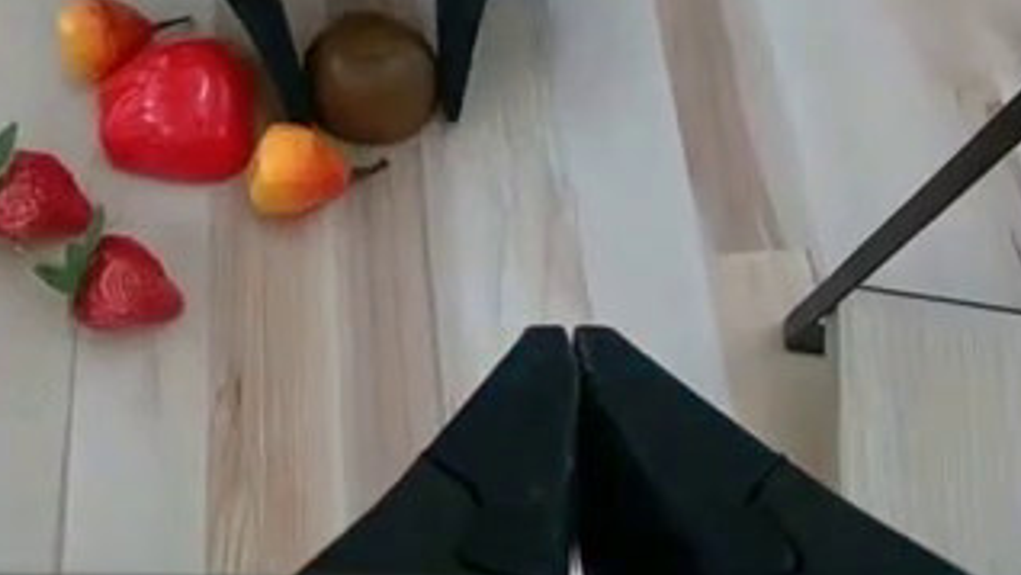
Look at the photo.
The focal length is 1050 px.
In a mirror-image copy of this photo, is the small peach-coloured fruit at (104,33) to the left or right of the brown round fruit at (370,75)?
Right.

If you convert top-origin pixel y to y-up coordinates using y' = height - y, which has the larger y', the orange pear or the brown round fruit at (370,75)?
The brown round fruit.

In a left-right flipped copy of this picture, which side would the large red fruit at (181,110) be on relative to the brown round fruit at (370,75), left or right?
Right.

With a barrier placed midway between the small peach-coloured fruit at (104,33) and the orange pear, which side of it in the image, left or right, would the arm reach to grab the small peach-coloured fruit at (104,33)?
Left.

